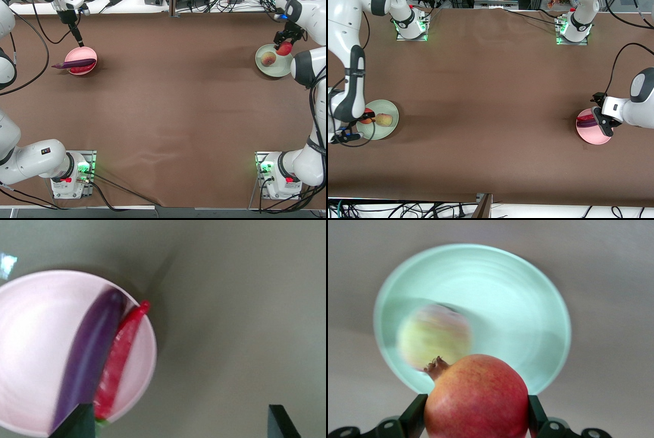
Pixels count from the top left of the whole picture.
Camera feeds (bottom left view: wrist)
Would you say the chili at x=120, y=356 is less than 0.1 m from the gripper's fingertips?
no
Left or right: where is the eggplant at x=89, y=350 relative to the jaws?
left
